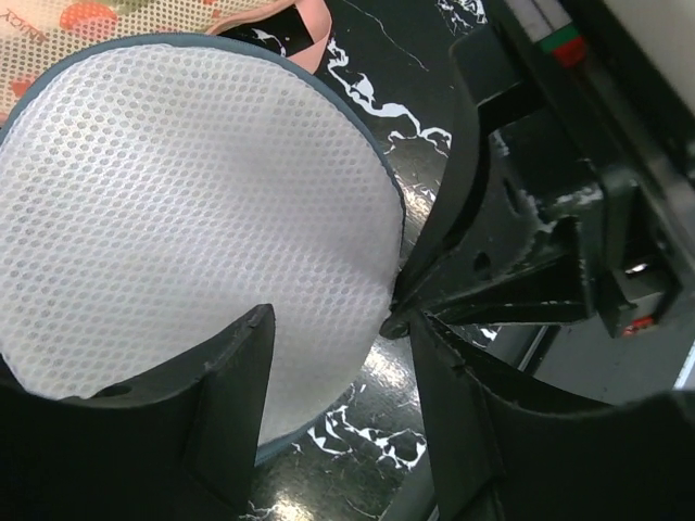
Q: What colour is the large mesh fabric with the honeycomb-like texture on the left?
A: The large mesh fabric is white.
Q: For this image, determine the depth of point (603, 299). Measure in mm. Roughly is fine. Return JSON.
A: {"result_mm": 120}
Q: Depth-wise, how much farther is point (405, 86) than the laundry bag @ (197, 217), in mm? Roughly is fine. Return JSON.
A: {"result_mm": 186}
Q: What's the distance from my viewpoint to point (324, 114), in mm? Roughly is fine. Return JSON.
A: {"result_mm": 161}
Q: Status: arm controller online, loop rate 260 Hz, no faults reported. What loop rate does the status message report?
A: The reported loop rate is 260 Hz.
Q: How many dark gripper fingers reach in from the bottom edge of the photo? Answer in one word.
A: Two
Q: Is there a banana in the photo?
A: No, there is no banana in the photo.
Q: Kindly provide the distance between point (314, 288) and the laundry bag @ (197, 217). Measure in mm. Roughly is fine. Return JSON.
A: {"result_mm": 49}
